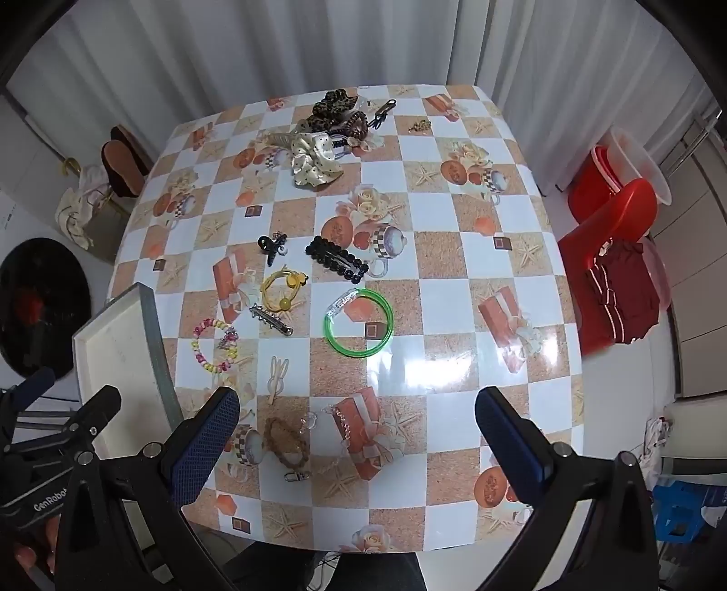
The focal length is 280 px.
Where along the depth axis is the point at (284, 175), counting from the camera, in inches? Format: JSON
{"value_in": 15.4}
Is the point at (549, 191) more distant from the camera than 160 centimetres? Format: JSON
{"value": false}
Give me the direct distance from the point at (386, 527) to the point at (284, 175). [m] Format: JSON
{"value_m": 0.501}
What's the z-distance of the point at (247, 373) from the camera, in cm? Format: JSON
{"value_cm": 31.0}
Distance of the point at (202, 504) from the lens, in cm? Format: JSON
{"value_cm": 26.2}
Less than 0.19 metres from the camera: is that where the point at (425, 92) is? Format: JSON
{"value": false}
